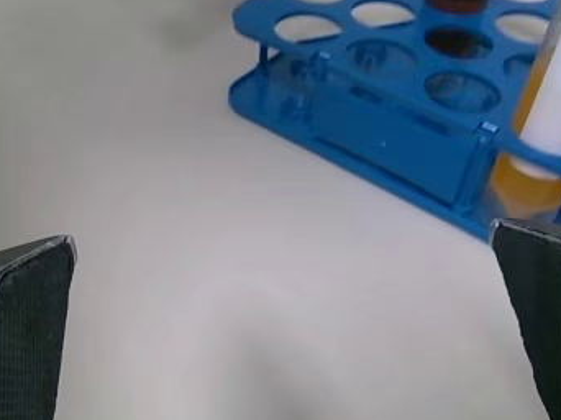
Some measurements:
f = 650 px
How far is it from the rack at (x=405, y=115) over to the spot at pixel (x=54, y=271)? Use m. 0.177 meters.
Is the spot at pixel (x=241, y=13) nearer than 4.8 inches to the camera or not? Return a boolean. False
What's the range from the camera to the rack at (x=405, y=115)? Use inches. 9.7 inches.
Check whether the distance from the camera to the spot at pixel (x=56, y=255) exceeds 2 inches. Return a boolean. True
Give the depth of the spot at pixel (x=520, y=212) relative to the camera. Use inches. 9.5 inches.
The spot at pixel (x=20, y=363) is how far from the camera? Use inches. 3.0 inches.
